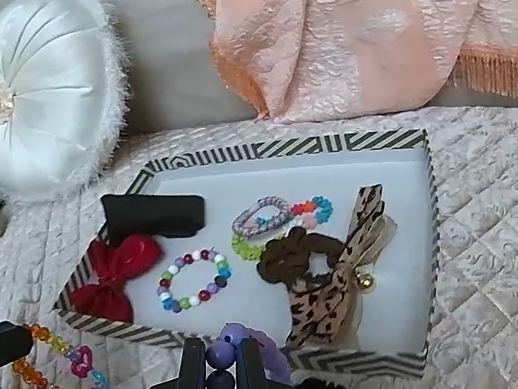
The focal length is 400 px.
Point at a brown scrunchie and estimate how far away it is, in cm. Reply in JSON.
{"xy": [285, 259], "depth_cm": 31.0}
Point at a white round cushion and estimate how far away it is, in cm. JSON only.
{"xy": [48, 90], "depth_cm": 52.2}
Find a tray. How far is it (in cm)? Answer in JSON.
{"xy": [331, 166], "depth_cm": 39.0}
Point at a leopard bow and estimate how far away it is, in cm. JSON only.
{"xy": [324, 303], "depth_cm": 25.2}
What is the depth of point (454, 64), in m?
0.332
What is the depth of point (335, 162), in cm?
38.8
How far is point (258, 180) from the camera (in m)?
0.425
